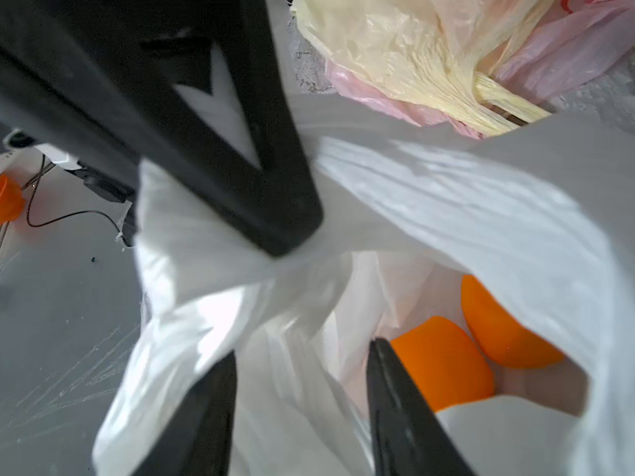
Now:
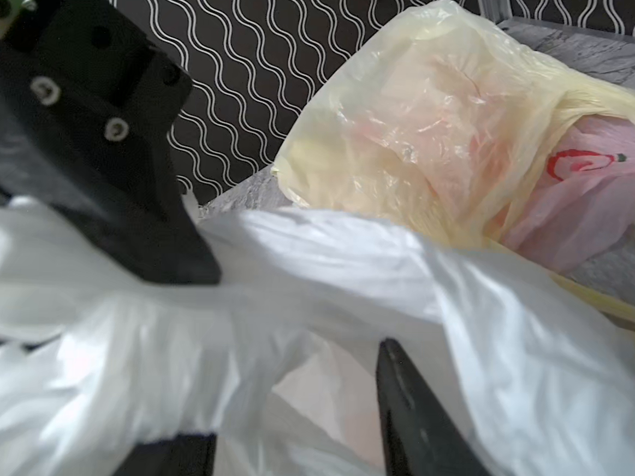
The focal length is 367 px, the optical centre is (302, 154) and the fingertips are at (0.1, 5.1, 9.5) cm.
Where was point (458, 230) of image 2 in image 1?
[456, 66]
